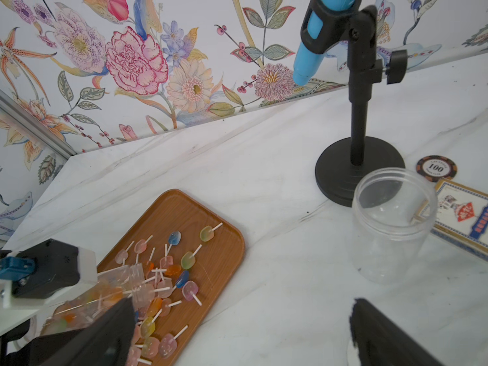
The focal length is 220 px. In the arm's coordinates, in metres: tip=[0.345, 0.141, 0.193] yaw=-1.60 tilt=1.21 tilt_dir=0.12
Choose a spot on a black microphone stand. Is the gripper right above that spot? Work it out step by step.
Black microphone stand: at (353, 157)
Where the gripper would land: (306, 361)
Gap right in the picture ≈ 0.103 m
Gap up in the picture ≈ 0.197 m
Picture right, in the arm's axes = (cos(yaw), sin(yaw)) = (cos(-1.60), sin(-1.60)) = (-0.029, -1.000)
Picture up, in the arm's axes = (-sin(yaw), cos(yaw)) = (1.000, -0.029)
Move = gap right * picture right + gap up * picture up = 0.103 * (-0.029, -1.000) + 0.197 * (1.000, -0.029) = (0.194, -0.109) m
Target = tip + move = (0.345, 0.141) + (0.194, -0.109) = (0.539, 0.032) m
Distance to move = sqrt(0.194^2 + (-0.109)^2) = 0.223 m
Lined up (within 0.02 m)? 0.223 >= 0.02, so no
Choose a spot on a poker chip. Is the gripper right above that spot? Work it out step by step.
Poker chip: at (435, 166)
Where the gripper would land: (306, 361)
Gap right in the picture ≈ 0.195 m
Gap up in the picture ≈ 0.181 m
Picture right, in the arm's axes = (cos(yaw), sin(yaw)) = (cos(-1.60), sin(-1.60)) = (-0.029, -1.000)
Picture up, in the arm's axes = (-sin(yaw), cos(yaw)) = (1.000, -0.029)
Move = gap right * picture right + gap up * picture up = 0.195 * (-0.029, -1.000) + 0.181 * (1.000, -0.029) = (0.175, -0.200) m
Target = tip + move = (0.345, 0.141) + (0.175, -0.200) = (0.520, -0.059) m
Distance to move = sqrt(0.175^2 + (-0.200)^2) = 0.266 m
Lined up (within 0.02 m)? 0.266 >= 0.02, so no
